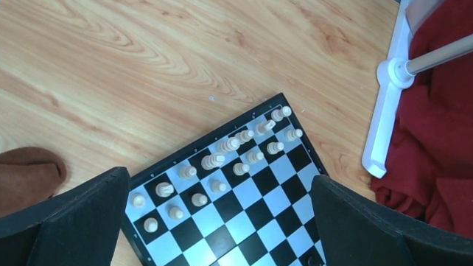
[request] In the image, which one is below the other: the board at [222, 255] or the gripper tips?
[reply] The board at [222, 255].
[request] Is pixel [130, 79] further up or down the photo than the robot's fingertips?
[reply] Up.
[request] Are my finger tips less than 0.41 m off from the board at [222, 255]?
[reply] Yes.
